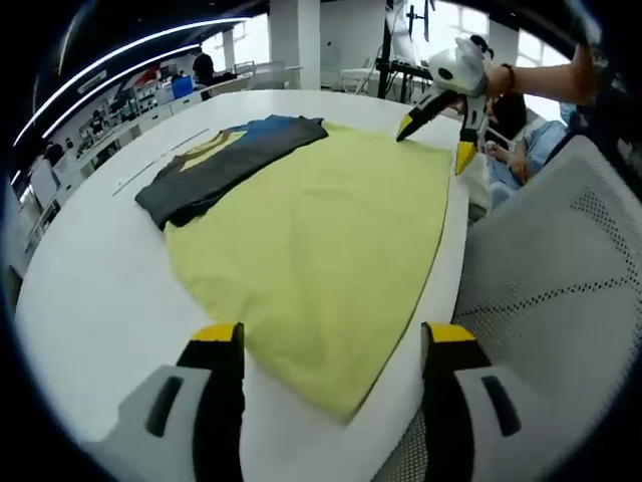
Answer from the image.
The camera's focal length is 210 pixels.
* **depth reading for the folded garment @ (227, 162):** 26.5 cm
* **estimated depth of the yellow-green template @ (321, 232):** 18.0 cm
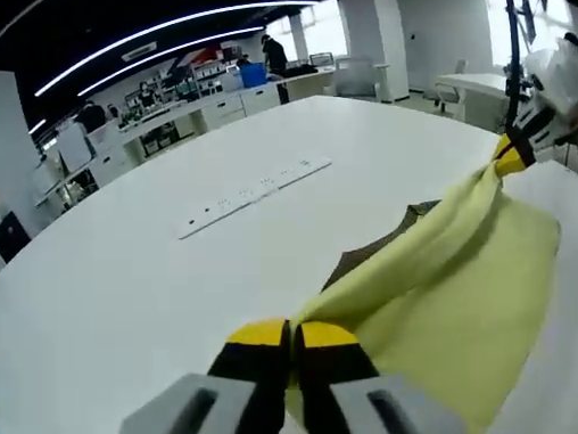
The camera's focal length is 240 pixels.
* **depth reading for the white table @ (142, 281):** 27.1 cm
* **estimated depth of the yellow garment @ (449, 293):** 14.8 cm
